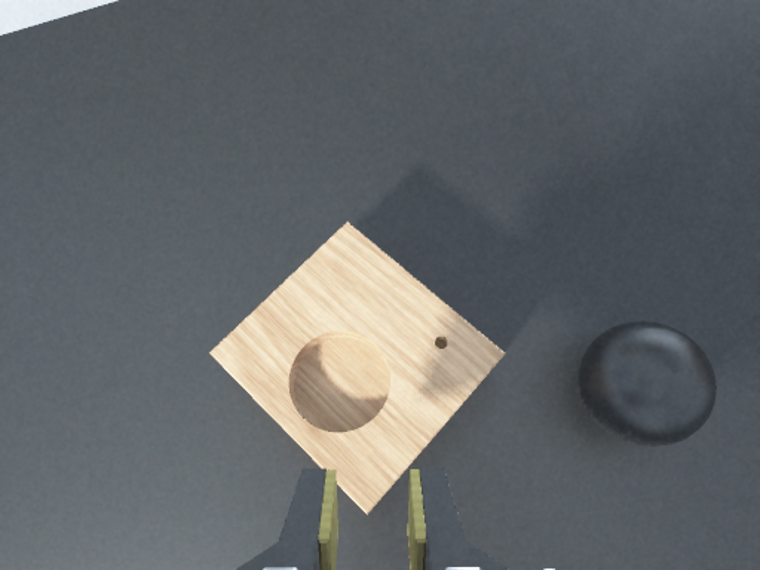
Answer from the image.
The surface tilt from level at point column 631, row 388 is 38°.
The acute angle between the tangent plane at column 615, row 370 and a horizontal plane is 47°.
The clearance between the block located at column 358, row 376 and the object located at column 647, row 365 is 3 centimetres.
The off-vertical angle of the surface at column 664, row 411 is 53°.
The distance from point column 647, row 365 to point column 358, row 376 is 9 centimetres.
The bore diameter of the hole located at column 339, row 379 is 3 centimetres.
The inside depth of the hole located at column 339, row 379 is 1 centimetre.
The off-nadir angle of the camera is 21°.
